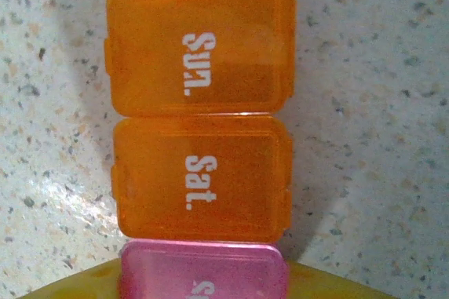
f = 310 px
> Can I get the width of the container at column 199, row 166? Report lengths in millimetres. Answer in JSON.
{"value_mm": 28}
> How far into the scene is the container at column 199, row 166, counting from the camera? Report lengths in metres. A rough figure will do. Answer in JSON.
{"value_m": 0.07}
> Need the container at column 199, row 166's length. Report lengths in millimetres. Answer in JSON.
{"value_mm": 40}
